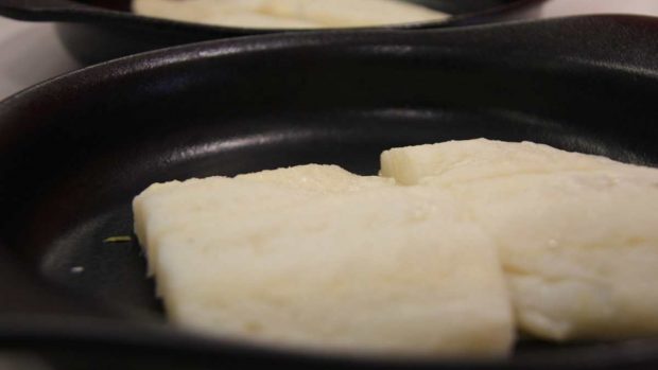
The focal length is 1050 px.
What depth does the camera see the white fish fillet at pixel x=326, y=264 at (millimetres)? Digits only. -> 266
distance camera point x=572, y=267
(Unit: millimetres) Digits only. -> 278
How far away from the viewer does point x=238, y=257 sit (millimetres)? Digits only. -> 267
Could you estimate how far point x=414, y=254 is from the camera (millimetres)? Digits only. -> 269
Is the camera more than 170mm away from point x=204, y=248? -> Yes.
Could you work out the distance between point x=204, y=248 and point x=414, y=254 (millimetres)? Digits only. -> 54
